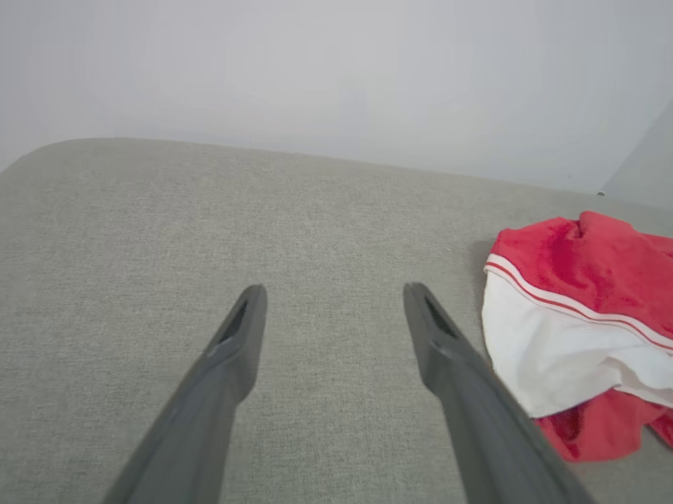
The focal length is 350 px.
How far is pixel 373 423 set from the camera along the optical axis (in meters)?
0.219

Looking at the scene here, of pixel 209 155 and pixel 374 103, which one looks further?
pixel 374 103

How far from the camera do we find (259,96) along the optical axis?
1.710 feet

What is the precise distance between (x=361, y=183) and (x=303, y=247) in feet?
0.460

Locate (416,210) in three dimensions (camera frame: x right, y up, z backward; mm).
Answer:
(88, 46, -382)

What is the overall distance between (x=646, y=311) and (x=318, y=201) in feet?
0.992

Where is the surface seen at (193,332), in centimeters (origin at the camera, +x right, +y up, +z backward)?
(-9.8, -5.6, -23.9)

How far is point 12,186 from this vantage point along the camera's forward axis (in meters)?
0.325

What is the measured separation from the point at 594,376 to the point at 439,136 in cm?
48.3

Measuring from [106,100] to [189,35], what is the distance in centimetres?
16.7

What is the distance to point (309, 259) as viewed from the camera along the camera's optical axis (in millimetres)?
301

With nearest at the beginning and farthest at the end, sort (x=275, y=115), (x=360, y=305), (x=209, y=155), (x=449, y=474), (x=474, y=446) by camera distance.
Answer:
1. (x=474, y=446)
2. (x=449, y=474)
3. (x=360, y=305)
4. (x=209, y=155)
5. (x=275, y=115)

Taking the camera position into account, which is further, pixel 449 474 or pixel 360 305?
pixel 360 305

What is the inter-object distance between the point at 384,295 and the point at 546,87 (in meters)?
0.533

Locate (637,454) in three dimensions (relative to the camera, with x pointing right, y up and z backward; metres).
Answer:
(0.214, -0.145, -0.238)

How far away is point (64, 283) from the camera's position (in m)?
0.253

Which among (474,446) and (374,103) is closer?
(474,446)

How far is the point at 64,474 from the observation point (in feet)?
0.584

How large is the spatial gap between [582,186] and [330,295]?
735mm

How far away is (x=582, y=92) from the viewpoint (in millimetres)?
585

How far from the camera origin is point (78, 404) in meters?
0.200

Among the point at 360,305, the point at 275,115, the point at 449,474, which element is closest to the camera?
the point at 449,474

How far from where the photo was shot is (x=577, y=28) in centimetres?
50.6
